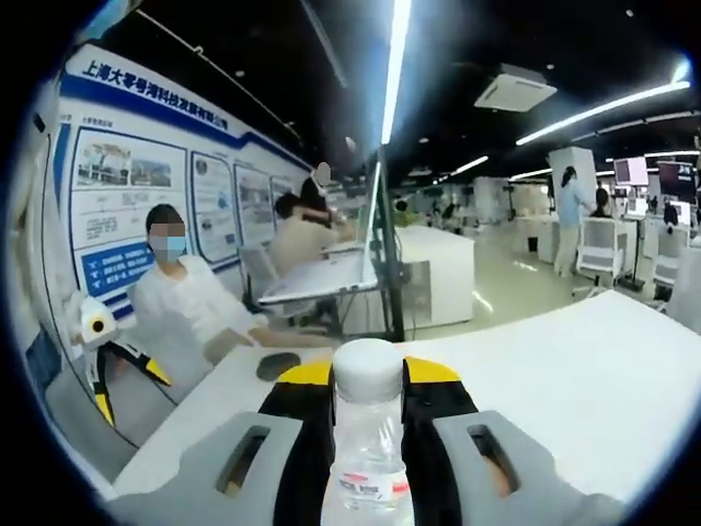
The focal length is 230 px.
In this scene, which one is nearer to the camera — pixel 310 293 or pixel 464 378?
pixel 464 378

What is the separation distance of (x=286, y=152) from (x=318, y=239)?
10.353 ft

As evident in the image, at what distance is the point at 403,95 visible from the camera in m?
2.73

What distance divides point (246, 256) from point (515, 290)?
113.58 inches

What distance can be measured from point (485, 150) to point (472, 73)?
263.3 centimetres

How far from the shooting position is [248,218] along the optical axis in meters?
2.69

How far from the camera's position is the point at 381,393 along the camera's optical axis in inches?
3.83

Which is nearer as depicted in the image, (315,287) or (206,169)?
(315,287)

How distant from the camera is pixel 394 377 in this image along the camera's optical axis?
0.322ft

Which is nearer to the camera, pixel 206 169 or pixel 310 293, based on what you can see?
pixel 310 293

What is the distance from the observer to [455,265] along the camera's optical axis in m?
1.78

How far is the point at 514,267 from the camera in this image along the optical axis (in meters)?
3.26

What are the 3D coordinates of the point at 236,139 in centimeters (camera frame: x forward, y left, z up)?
(237.1, 164.9, 148.8)

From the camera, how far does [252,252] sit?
1.51 metres

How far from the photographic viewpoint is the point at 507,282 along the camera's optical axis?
2.72 metres

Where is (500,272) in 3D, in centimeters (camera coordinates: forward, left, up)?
(316.4, -210.5, -26.0)

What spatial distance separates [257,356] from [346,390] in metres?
0.48
